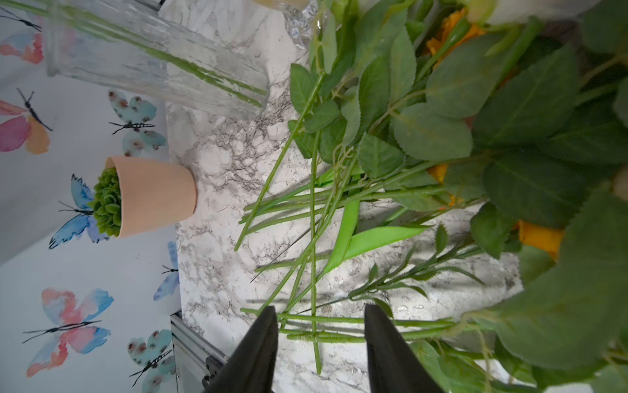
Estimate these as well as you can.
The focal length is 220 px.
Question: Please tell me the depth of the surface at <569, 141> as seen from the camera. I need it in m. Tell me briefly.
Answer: The estimated depth of the surface at <569, 141> from the camera is 0.104 metres.

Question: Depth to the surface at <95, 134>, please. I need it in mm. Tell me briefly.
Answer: From the lens, the surface at <95, 134> is about 479 millimetres away.

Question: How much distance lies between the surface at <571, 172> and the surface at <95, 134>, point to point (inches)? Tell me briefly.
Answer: Between the surface at <571, 172> and the surface at <95, 134>, the distance is 28.3 inches.

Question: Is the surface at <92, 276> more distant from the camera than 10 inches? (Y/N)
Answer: Y

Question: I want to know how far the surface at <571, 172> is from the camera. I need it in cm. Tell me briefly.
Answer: The camera is separated from the surface at <571, 172> by 10.4 centimetres.

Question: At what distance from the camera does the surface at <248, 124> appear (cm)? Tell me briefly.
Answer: The distance between the lens and the surface at <248, 124> is 33.5 centimetres.

